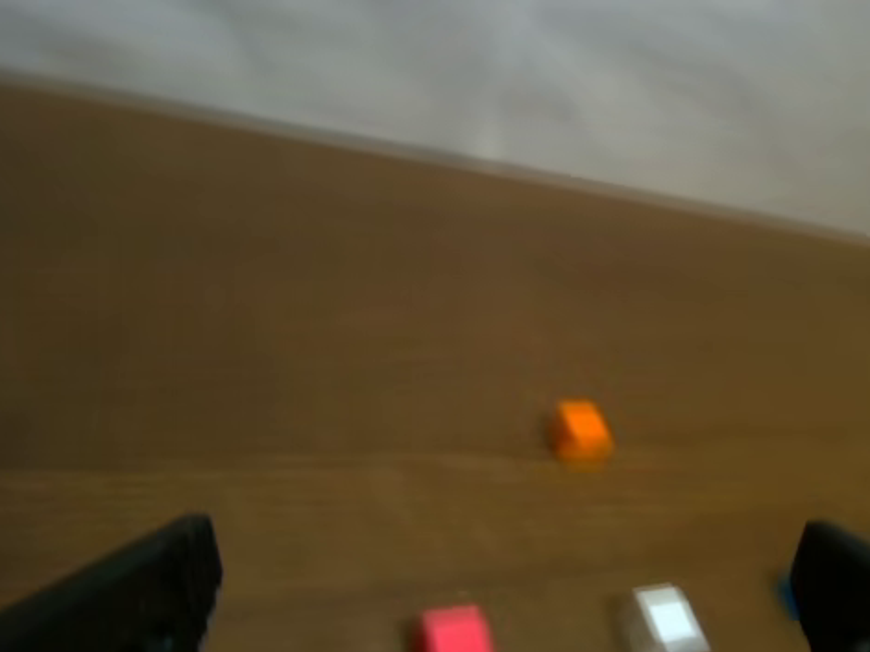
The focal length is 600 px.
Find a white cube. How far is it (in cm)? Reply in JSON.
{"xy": [665, 638], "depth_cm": 29.8}
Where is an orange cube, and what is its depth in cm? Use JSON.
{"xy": [582, 444], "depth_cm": 38.3}
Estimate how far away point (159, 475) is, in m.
0.29
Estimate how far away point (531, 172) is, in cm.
69.2
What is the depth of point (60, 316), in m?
0.34
